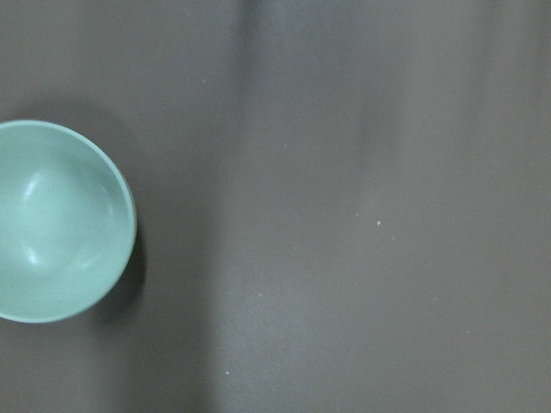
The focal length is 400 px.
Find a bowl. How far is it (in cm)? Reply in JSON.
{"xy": [67, 210], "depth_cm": 31.5}
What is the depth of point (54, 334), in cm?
32.5
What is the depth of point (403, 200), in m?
0.332
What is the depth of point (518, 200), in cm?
33.6
